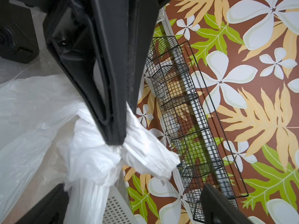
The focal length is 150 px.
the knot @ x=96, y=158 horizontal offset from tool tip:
Left: 0.022m.
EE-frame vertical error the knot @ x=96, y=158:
Up: 0.024m.
